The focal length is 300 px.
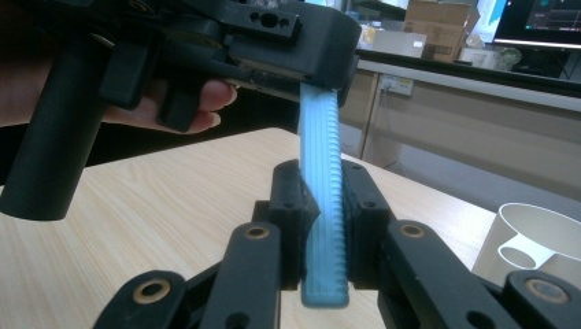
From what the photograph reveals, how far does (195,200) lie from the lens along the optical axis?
15.24 inches

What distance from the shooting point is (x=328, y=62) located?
0.080 metres

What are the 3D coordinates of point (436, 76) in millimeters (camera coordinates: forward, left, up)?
(1072, -529, 319)

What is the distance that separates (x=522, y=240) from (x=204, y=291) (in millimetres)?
233

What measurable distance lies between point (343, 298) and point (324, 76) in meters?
0.058

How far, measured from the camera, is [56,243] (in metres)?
0.295

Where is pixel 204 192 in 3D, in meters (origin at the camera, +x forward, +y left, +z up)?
(0.407, 0.116, -0.039)

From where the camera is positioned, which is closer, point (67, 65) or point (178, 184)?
point (67, 65)

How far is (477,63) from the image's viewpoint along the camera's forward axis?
148.6cm

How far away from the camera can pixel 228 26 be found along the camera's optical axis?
0.084 metres

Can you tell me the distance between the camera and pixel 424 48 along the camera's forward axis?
1.533 m

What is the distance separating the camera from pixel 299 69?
79 millimetres

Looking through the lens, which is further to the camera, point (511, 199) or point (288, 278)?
point (511, 199)

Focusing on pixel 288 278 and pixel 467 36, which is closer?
pixel 288 278

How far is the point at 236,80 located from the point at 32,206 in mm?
116

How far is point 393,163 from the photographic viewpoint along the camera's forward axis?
1959 mm

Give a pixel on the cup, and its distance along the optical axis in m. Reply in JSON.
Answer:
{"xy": [540, 233], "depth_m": 0.259}

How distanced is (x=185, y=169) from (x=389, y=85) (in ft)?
4.423
